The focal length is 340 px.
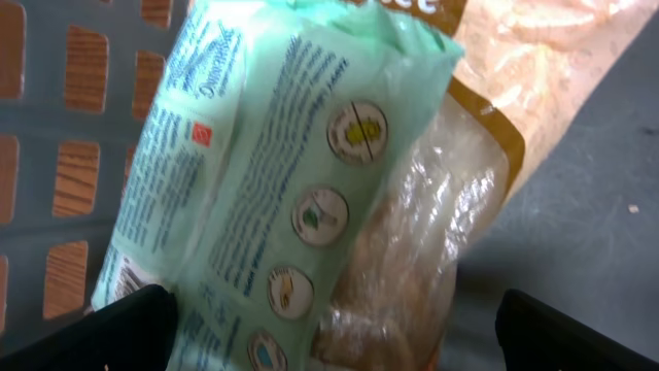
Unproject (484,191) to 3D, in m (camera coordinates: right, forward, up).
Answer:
(0.044, 0.094, -0.001)

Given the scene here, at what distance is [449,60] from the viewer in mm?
74

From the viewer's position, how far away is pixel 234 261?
0.083 metres

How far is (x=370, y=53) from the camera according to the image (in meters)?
0.071

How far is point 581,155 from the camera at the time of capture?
107mm

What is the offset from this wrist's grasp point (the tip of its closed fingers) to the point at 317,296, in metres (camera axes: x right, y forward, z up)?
(-0.002, -0.017, 0.008)

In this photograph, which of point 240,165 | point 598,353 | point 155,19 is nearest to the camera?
point 598,353

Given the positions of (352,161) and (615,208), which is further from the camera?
(615,208)

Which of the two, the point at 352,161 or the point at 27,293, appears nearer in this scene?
the point at 352,161

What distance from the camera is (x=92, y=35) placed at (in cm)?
10.8

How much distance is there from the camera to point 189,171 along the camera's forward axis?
89 mm

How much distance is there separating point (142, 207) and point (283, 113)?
52 millimetres

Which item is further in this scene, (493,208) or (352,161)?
(493,208)

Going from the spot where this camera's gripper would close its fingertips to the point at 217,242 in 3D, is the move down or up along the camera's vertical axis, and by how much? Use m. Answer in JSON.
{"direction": "up", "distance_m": 0.019}

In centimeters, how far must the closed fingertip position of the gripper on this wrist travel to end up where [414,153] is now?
5.0

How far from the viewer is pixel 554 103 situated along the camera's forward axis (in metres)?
0.095

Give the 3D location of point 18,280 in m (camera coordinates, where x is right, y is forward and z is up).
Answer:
(-0.098, 0.104, -0.029)

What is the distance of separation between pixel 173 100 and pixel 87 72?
4.4 centimetres

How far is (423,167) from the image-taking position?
95 millimetres

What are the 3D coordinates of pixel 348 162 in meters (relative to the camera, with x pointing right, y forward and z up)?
(0.004, 0.070, 0.005)

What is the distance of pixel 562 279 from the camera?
0.367ft

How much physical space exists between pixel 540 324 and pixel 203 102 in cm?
9.8

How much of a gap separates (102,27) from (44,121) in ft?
0.118

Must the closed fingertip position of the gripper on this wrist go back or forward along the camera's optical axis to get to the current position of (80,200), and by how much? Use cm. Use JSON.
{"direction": "forward", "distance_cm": 2.0}

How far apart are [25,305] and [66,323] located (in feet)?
0.055

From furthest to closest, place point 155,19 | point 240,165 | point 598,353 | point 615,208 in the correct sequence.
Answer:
1. point 155,19
2. point 615,208
3. point 240,165
4. point 598,353

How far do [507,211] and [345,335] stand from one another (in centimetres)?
6.8
